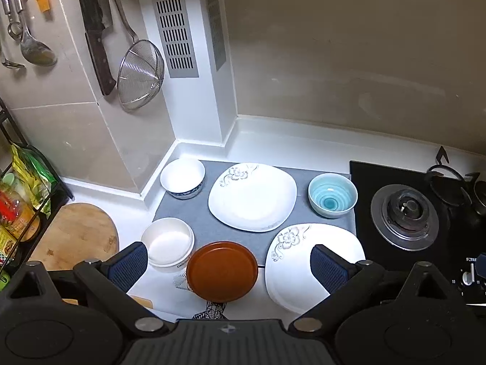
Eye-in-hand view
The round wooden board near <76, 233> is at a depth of 64.7 centimeters.
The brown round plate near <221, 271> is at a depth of 54.4 centimeters.
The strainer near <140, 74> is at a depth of 50.1 centimeters.
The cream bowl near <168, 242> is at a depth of 60.3 centimeters.
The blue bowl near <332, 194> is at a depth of 64.4 centimeters.
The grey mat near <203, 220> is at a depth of 65.2 centimeters.
